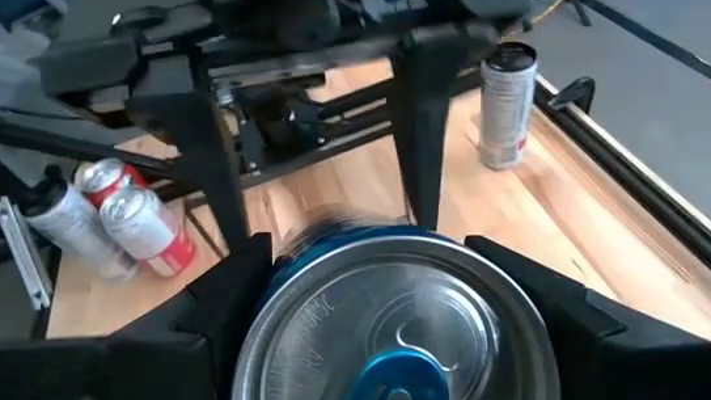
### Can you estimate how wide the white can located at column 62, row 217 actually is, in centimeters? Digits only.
5.7

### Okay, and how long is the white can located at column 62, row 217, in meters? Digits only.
0.153

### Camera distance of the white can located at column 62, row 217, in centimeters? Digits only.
45.5

